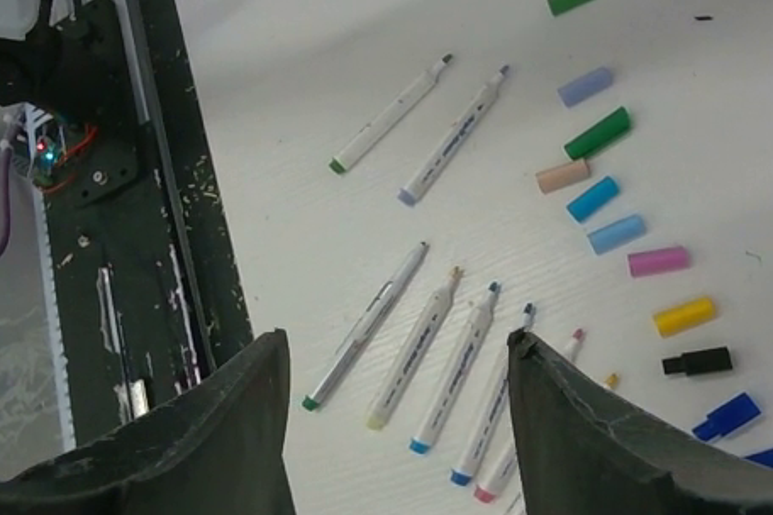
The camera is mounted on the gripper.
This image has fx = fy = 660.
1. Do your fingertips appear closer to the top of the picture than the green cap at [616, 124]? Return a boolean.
false
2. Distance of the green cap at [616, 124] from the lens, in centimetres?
about 39.2 cm
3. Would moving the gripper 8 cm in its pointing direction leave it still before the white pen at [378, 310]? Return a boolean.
true
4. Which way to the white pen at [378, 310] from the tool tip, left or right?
left
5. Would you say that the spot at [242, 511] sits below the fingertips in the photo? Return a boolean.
true
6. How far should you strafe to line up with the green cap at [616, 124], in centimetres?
12.7 cm to the right
